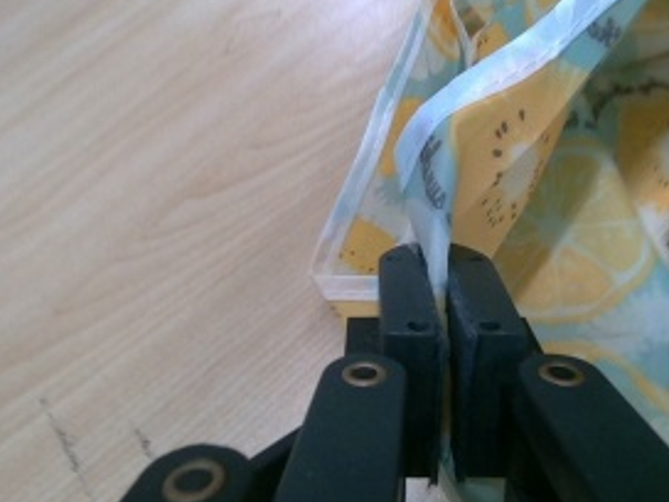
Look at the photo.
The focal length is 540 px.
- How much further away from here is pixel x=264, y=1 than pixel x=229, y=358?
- Approximately 7.4 centimetres.
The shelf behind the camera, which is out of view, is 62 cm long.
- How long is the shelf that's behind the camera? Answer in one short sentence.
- The shelf behind the camera is 62 cm long.
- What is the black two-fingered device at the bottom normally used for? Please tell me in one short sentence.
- It is used to grasp and hold objects.
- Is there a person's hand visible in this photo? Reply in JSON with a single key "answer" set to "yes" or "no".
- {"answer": "no"}
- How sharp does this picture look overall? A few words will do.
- Slightly soft and blurry
